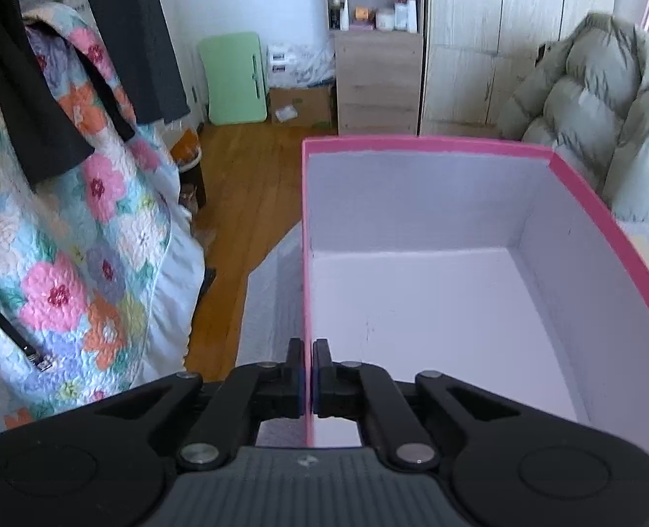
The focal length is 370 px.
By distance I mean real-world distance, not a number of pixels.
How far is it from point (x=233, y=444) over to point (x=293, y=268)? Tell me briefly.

It's about 9.9 inches.

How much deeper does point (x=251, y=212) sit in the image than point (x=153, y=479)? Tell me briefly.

By about 58.3 inches.

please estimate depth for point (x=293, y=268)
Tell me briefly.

Looks like 12.3 inches.

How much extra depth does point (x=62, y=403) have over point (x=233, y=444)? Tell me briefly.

Around 20.1 inches deeper.

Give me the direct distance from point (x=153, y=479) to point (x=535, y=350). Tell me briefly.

Just about 10.6 inches.

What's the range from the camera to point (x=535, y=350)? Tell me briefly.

Depth: 9.4 inches.

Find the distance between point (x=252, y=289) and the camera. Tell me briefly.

It's about 12.2 inches away.

